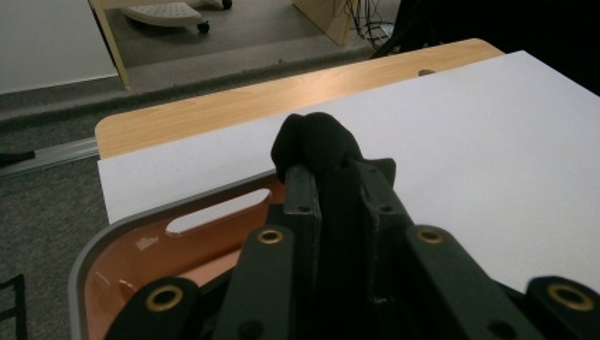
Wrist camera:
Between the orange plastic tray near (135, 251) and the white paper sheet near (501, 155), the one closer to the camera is the orange plastic tray.
